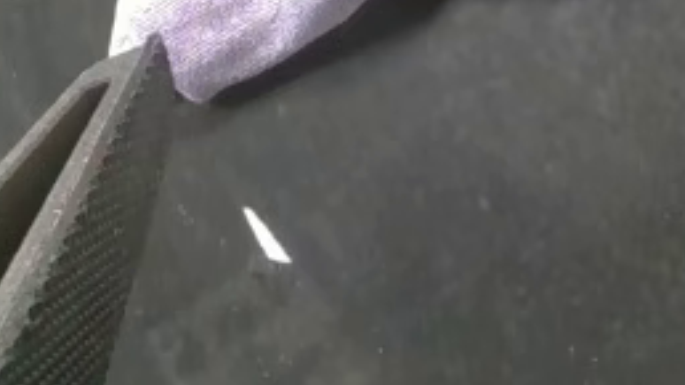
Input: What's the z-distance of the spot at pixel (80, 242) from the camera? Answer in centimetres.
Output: Estimated at 9.8 centimetres.
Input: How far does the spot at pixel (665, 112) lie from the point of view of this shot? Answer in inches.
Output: About 8.6 inches.
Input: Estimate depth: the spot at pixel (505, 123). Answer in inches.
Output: The depth is 9.2 inches.
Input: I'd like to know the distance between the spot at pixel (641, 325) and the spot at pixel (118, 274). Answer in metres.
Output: Looks like 0.142 metres.
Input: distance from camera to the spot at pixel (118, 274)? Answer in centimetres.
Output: The camera is 10.9 centimetres from the spot at pixel (118, 274).
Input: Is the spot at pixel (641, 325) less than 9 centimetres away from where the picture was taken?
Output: No
